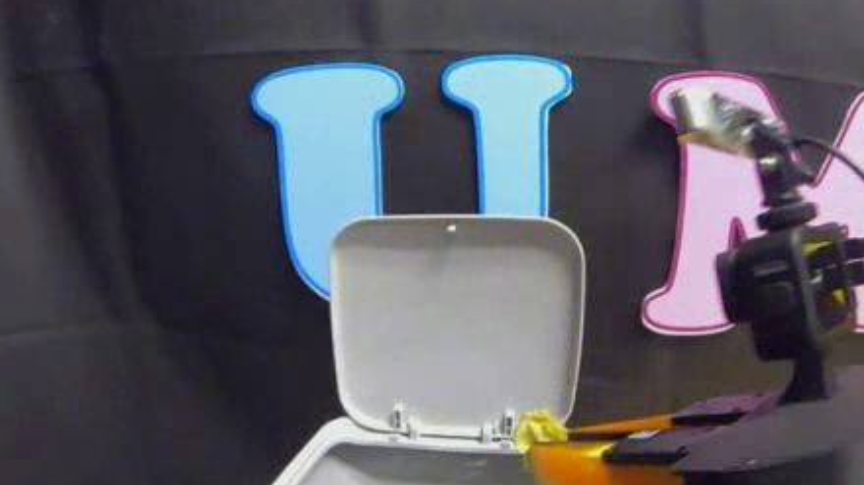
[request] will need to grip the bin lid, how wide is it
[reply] 195 millimeters.
